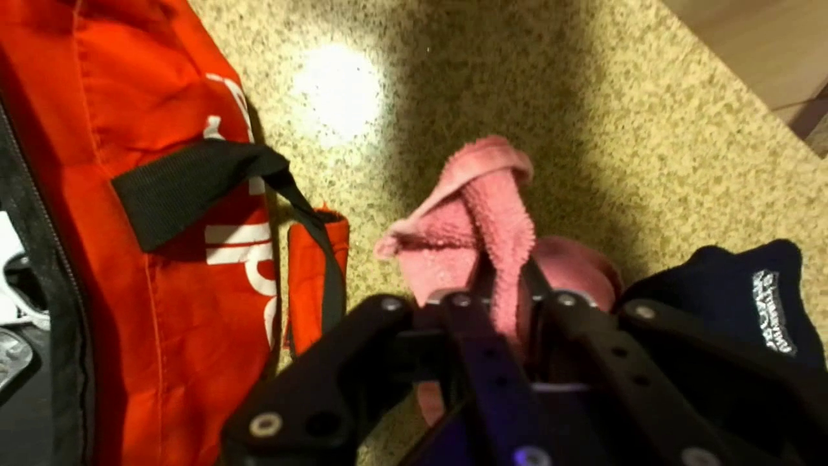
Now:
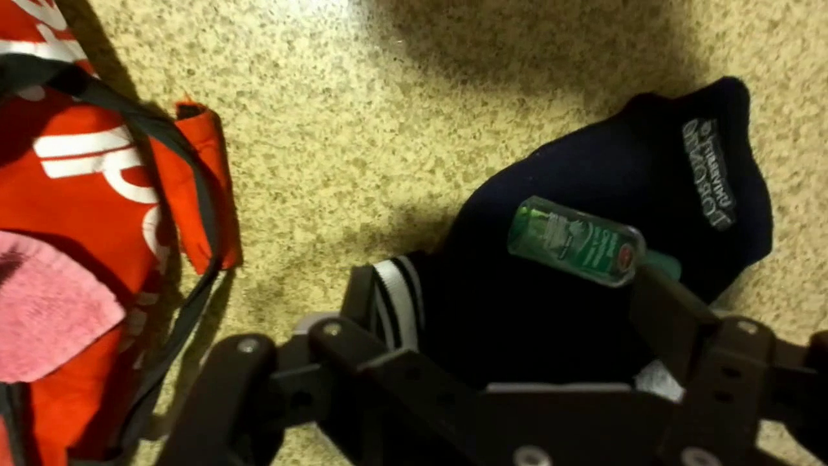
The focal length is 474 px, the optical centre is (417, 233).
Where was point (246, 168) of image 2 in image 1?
[361, 272]
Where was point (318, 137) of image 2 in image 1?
hidden
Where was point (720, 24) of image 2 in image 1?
[769, 196]
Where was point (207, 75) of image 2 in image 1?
[344, 188]
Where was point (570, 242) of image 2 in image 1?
hidden
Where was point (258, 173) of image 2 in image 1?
[371, 277]
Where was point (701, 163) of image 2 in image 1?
[764, 310]
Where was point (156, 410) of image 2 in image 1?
out of view
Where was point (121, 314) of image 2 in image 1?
hidden
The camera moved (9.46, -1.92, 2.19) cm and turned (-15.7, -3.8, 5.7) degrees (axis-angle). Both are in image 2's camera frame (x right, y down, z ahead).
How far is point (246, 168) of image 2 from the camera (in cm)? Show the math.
Match in image 1: (361, 272)
Lens distortion: small
With the camera's turn undone = (361, 272) rotated by (15.7, 3.8, -5.7) degrees = (390, 145)
Parallax in x = 390 - 246 = 144 px
Pixels from centre = 390 - 417 = -27 px
Depth = (focal length * move right - pixels from centre * move ahead) / parallax = (474 * 9.46 - (-27) * 2.19) / 144 = (4484.04 - (-59.13)) / 144 = 4543.17 / 144 = 31.5 cm
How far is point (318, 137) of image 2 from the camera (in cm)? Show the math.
Match in image 1: hidden, so can't triangulate
Depth ≈ 31.5 cm
